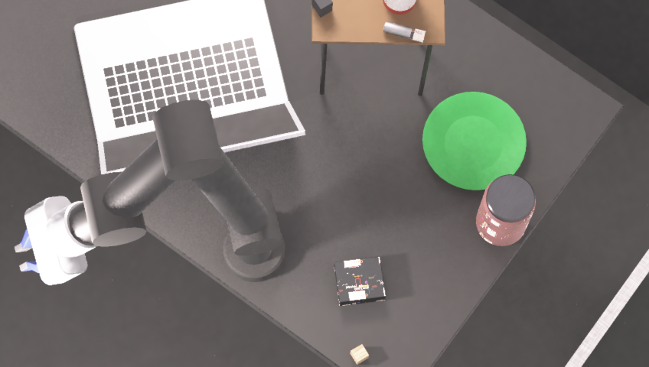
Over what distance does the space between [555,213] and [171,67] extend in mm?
1067

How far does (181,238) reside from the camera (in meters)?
3.116

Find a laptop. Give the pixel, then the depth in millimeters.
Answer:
[183,67], 3193 millimeters

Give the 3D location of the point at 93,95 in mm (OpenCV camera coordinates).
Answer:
(-394, -150, 3175)

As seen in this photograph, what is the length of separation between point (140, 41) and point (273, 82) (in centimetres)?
24.2

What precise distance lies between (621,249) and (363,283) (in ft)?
3.247

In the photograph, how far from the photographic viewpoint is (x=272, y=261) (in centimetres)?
307.1

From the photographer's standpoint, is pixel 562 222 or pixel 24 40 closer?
pixel 24 40

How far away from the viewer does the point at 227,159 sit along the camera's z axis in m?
2.608

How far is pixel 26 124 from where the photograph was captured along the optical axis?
3170mm

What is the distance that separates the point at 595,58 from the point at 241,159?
109.6 cm

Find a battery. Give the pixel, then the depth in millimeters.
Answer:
[404, 31], 2931 millimeters

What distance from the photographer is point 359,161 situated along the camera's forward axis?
3.162m

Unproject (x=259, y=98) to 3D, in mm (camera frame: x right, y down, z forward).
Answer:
(-112, -146, 3180)

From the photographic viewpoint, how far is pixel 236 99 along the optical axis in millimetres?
3178

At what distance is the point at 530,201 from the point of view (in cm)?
299.3

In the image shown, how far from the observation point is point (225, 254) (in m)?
3.074

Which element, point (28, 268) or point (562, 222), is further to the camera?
point (562, 222)

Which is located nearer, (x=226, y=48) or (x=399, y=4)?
(x=399, y=4)
